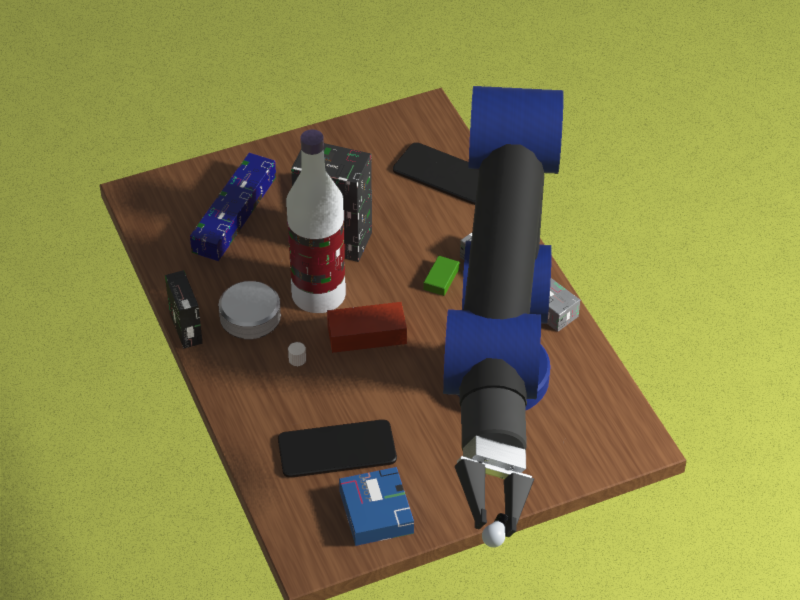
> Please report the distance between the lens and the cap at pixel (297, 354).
2.60 meters.
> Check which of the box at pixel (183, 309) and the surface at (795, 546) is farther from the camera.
The surface at (795, 546).
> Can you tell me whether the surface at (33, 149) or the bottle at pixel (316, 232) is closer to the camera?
The bottle at pixel (316, 232).
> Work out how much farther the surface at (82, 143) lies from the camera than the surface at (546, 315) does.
1.82 meters.
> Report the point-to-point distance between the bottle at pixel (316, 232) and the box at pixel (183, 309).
0.21 meters.
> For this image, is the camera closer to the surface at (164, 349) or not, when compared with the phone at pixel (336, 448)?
No.
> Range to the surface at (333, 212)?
2.54 meters.
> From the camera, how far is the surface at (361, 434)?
2.52 meters.
